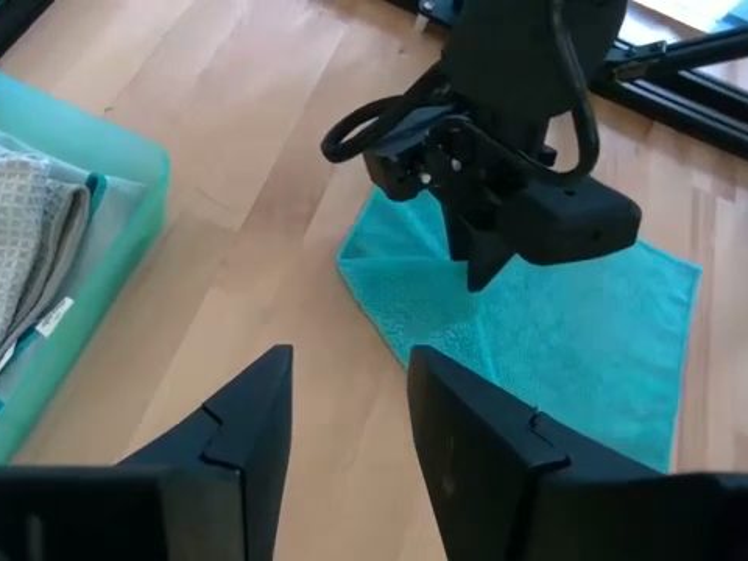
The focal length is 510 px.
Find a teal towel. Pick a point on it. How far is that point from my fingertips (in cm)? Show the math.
Where the fingertips would meet: at (355, 373), depth ~ 11.0 cm
Teal towel: at (572, 329), depth ~ 40.6 cm
Ahead = object depth - fingertip depth = 40.6 - 11.0 = 29.6 cm
Right of the fingertips ~ 20.4 cm
Down from the fingertips ~ 1.7 cm
Total distance = sqrt(ahead**2 + right**2 + down**2) = sqrt(29.6**2 + 20.4**2 + 1.7**2) = 36.0 cm
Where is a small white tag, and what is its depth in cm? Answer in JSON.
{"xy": [45, 326], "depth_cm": 28.6}
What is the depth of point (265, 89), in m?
0.446
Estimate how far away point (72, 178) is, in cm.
34.3
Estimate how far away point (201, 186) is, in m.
0.398
